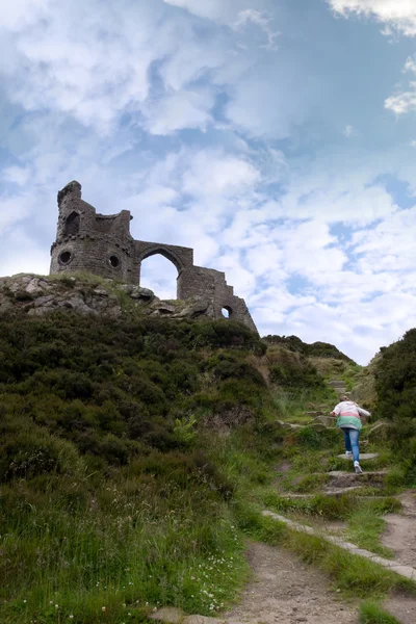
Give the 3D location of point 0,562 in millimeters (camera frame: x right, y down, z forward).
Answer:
(-1919, 2313, 4199)

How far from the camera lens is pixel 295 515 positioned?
22.4 feet

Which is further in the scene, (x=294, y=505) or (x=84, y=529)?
(x=294, y=505)

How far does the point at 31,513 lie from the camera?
5090 millimetres

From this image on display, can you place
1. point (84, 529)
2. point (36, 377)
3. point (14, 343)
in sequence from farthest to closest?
point (14, 343), point (36, 377), point (84, 529)

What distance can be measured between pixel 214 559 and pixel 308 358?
18.0 meters

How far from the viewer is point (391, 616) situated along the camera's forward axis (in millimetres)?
3613

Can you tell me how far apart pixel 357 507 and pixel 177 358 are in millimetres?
9623

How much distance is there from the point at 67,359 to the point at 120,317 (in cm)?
736

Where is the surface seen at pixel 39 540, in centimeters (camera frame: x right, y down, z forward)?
(-175, 236, 470)

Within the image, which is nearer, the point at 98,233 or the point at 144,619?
the point at 144,619

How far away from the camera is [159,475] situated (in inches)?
288

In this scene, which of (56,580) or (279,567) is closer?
(56,580)

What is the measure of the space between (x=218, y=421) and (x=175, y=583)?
24.0ft

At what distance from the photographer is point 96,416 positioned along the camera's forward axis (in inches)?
358

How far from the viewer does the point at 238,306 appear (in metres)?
31.8

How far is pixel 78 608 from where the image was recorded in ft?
12.4

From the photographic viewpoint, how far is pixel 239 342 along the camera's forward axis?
62.2 ft

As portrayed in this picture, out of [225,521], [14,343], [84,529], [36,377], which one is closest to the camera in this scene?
[84,529]

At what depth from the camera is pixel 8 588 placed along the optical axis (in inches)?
158

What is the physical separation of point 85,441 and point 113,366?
4.98 m

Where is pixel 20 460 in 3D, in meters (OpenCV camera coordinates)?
(-2.56, 2.02, 6.20)

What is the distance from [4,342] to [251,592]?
9.55m
